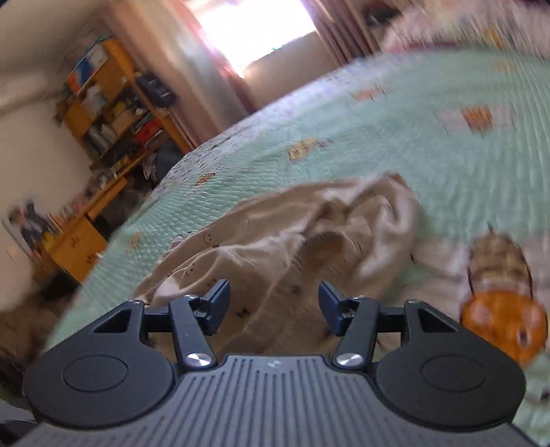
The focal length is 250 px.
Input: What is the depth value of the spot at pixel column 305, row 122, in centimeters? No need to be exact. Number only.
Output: 74
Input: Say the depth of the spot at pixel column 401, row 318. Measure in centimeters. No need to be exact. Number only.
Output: 8
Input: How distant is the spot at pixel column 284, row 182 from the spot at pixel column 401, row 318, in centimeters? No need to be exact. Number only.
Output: 41
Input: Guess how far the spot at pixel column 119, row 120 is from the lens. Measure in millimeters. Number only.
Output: 2041
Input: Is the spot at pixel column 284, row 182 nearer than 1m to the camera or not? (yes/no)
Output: yes
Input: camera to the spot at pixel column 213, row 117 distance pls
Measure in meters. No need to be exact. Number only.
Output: 2.23
